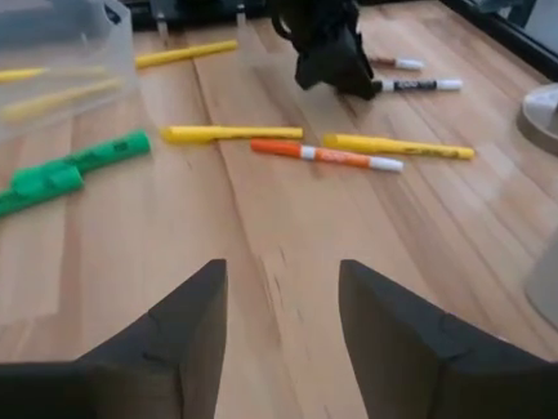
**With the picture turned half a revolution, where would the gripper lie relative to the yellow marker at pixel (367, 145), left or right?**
Right.

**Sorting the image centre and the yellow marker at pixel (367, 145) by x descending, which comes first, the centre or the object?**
The object.

